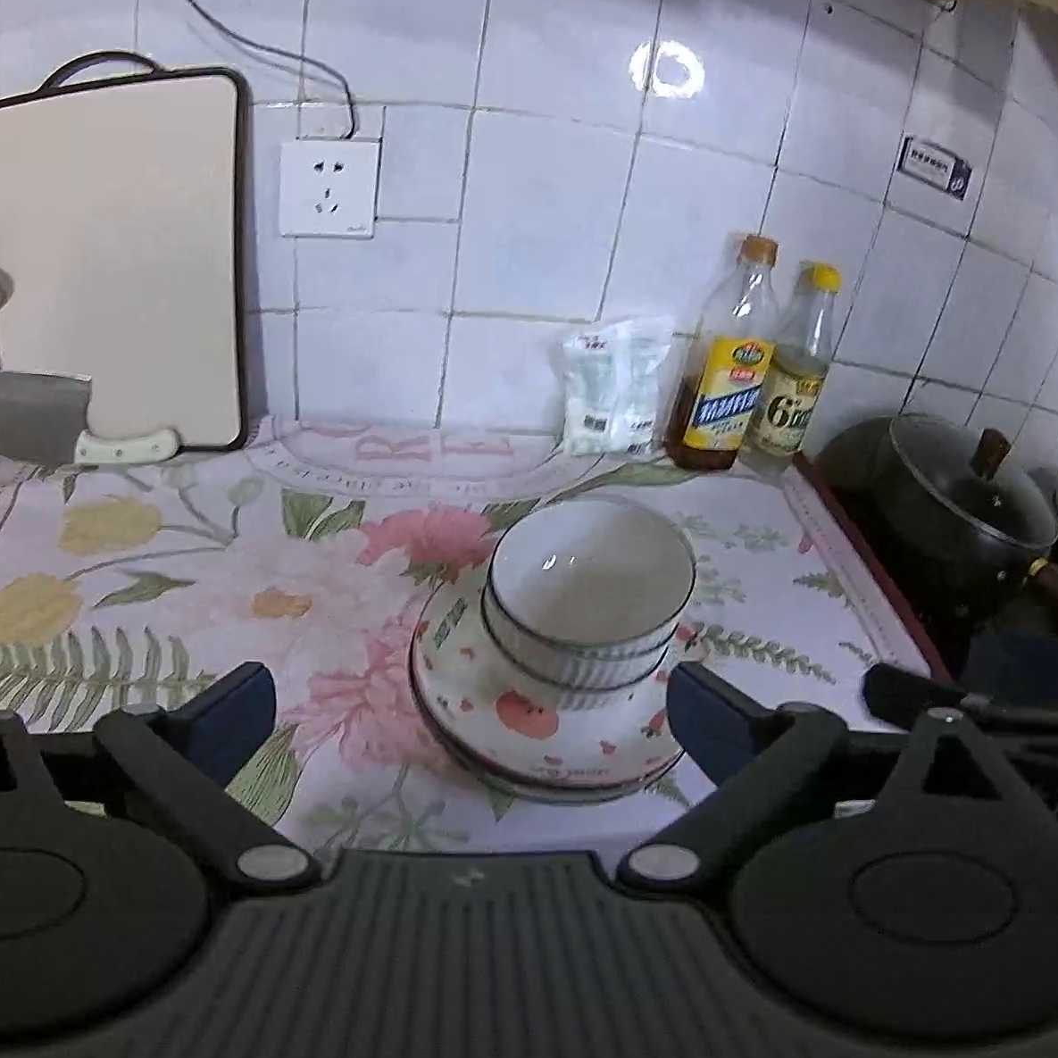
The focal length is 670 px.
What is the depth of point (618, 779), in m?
0.359
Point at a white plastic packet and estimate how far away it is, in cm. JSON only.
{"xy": [612, 364], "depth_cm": 64.0}
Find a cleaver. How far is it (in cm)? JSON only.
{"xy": [27, 416], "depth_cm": 56.8}
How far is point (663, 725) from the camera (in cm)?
40.8
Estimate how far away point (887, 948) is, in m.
0.041
